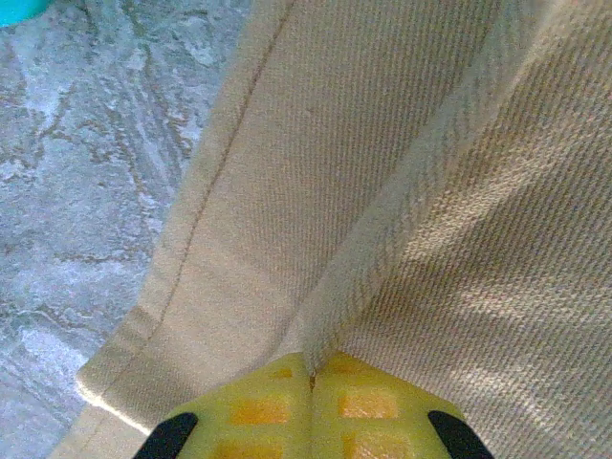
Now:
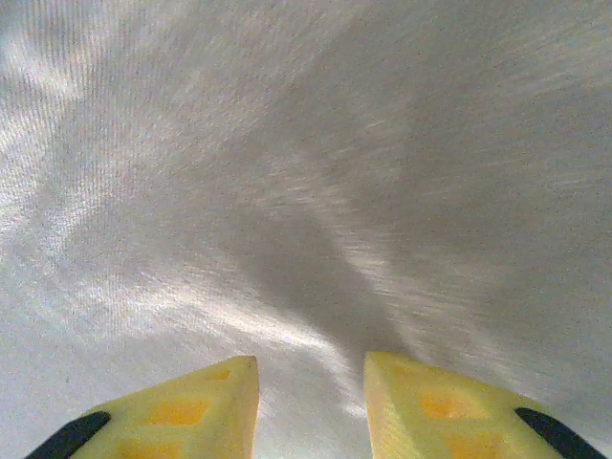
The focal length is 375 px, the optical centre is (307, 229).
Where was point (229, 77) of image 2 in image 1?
out of view
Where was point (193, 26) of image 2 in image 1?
out of view
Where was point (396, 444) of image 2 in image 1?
on the gripper
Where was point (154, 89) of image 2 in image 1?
out of view
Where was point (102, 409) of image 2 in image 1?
on the gripper
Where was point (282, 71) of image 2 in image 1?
out of view
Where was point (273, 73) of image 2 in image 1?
out of view
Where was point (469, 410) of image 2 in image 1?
on the gripper
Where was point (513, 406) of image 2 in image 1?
on the gripper
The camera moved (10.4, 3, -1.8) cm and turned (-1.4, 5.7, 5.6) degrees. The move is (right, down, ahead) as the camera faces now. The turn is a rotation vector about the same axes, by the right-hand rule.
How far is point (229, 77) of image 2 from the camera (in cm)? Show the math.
Match in image 1: out of view, so can't triangulate
Estimated depth ≈ 8.6 cm
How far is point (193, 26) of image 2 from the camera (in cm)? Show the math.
Match in image 1: out of view, so can't triangulate
Estimated depth ≈ 8.3 cm
